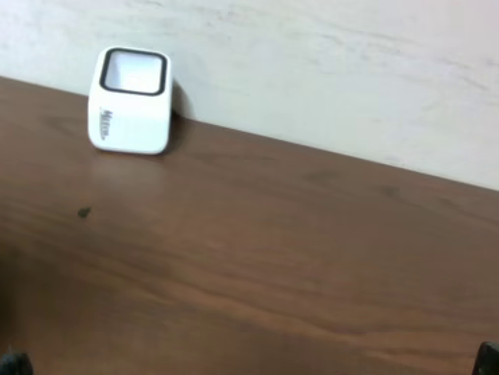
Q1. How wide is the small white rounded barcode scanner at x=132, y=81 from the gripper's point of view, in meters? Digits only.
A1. 0.086

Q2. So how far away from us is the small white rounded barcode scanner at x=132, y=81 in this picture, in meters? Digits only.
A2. 0.493

